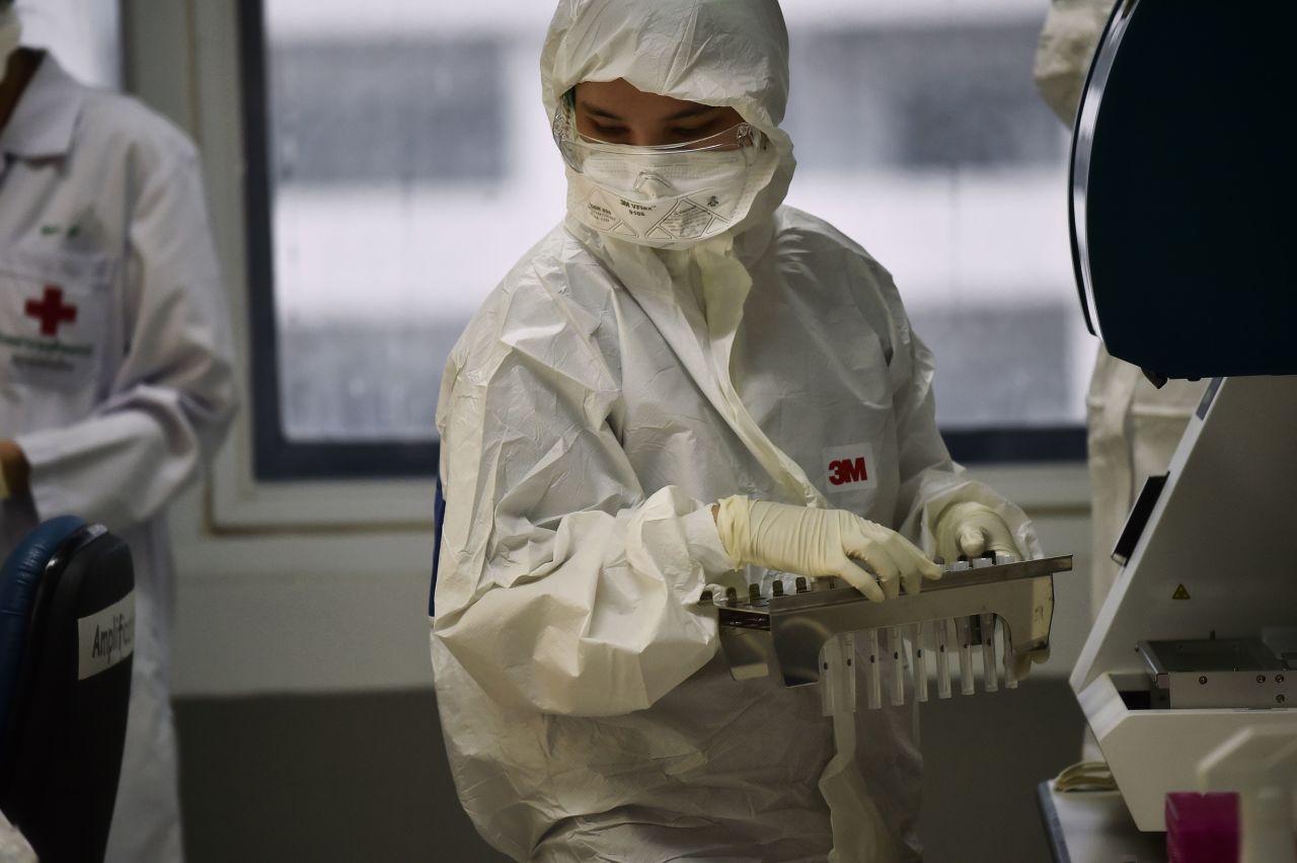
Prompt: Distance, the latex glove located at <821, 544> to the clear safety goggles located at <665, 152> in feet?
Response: 1.1

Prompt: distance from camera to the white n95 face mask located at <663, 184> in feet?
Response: 5.5

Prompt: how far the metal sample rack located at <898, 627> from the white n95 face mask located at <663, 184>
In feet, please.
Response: 1.3

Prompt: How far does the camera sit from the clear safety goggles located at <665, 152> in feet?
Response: 5.6

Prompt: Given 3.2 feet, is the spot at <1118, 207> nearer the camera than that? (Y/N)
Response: N.

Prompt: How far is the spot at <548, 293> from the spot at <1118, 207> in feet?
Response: 1.6

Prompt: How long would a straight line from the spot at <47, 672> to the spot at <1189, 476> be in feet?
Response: 2.8

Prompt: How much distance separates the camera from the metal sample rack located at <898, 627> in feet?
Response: 5.1

